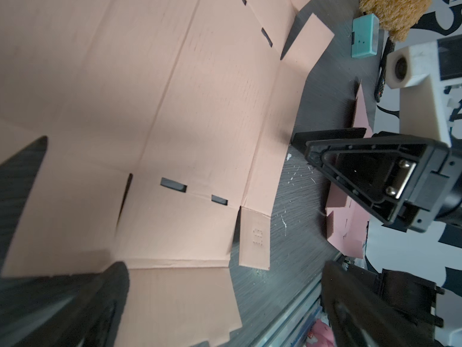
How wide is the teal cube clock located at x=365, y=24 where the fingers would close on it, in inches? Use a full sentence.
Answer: Edge to edge, the teal cube clock located at x=365, y=24 spans 1.8 inches.
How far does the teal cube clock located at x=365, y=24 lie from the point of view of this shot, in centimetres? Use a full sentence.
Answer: The z-distance from the camera to the teal cube clock located at x=365, y=24 is 35.0 centimetres.
